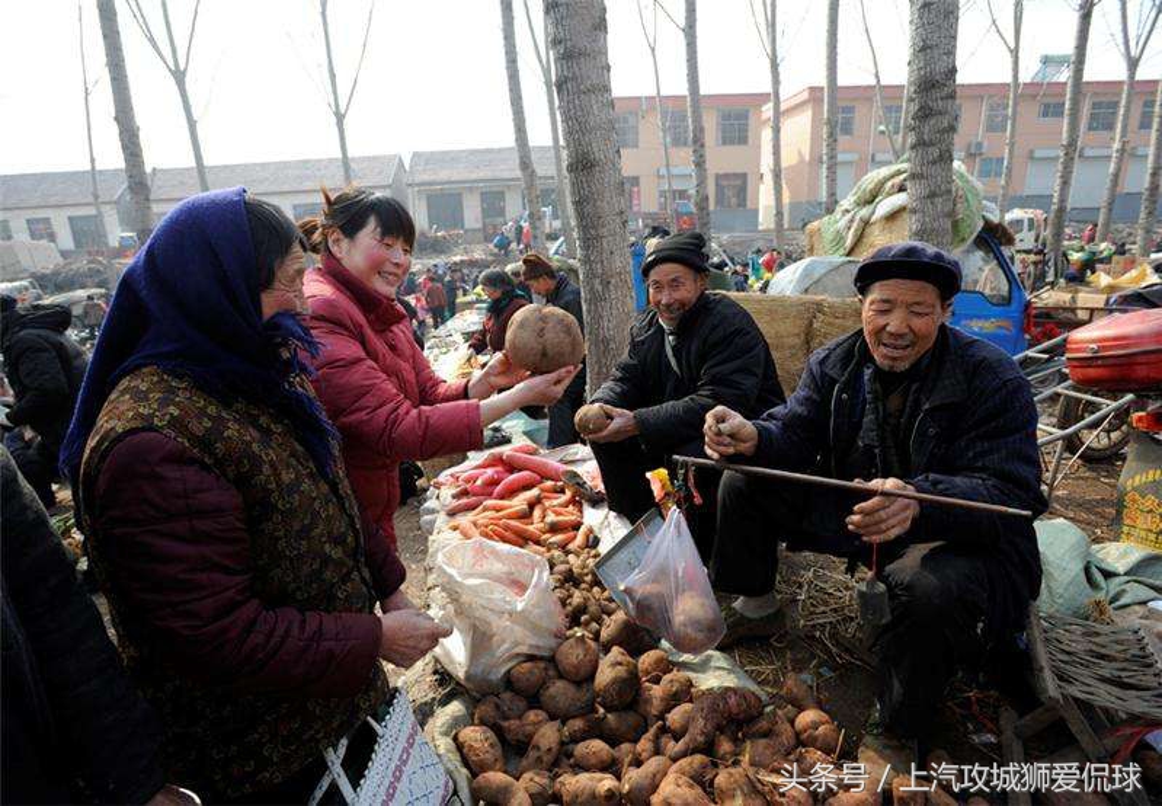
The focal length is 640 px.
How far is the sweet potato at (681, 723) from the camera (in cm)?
213.9
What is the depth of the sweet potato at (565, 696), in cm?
234.0
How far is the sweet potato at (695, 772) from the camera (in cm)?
194.6
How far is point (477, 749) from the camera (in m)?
2.137
